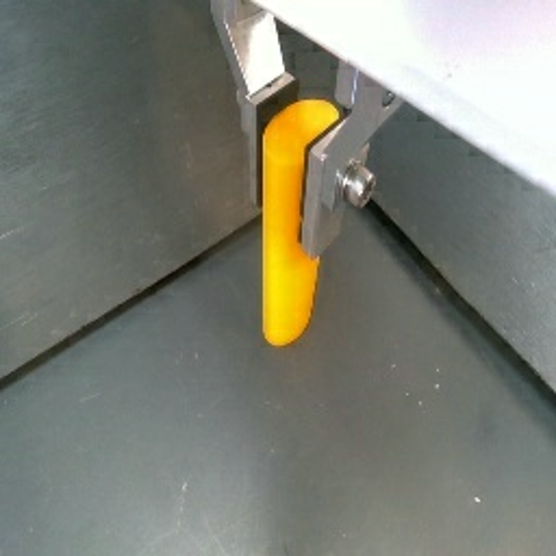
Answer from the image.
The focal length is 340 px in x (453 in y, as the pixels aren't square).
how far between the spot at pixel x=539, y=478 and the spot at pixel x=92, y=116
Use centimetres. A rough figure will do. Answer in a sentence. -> Taking depth into account, the spot at pixel x=539, y=478 and the spot at pixel x=92, y=116 are 27 centimeters apart.
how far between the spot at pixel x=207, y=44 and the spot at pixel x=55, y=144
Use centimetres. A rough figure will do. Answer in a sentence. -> Taking depth into account, the spot at pixel x=207, y=44 and the spot at pixel x=55, y=144 are 10 centimeters apart.
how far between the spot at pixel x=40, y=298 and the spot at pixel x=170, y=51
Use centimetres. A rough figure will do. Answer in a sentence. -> Taking depth into account, the spot at pixel x=40, y=298 and the spot at pixel x=170, y=51 are 13 centimeters apart.
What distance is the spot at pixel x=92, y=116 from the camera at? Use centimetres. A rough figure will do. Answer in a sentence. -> Seen from the camera, the spot at pixel x=92, y=116 lies at a depth of 19 centimeters.
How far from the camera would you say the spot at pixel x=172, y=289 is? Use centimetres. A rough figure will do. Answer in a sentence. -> From the lens, the spot at pixel x=172, y=289 is about 22 centimeters away.
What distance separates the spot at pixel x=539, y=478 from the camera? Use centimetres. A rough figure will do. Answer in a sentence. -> The spot at pixel x=539, y=478 lies at roughly 17 centimeters from the camera.
